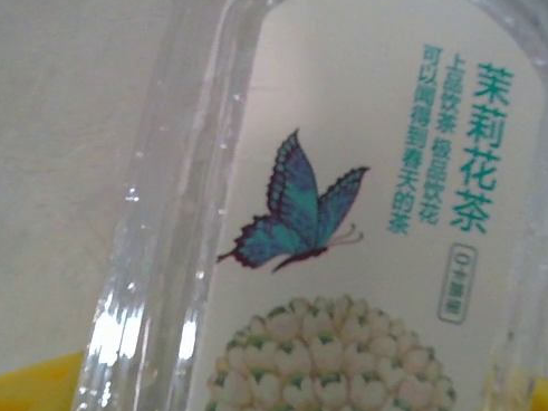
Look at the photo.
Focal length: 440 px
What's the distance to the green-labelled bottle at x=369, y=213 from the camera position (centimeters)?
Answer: 5.4cm or so.
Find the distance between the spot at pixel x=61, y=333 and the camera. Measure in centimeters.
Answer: About 11.2cm.
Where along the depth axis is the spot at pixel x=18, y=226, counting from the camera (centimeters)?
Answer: 11.2cm or so.
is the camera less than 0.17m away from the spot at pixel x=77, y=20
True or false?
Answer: true
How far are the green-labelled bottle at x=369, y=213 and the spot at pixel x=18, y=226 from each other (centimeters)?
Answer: roughly 9.8cm
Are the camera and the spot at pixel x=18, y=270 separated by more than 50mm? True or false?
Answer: true
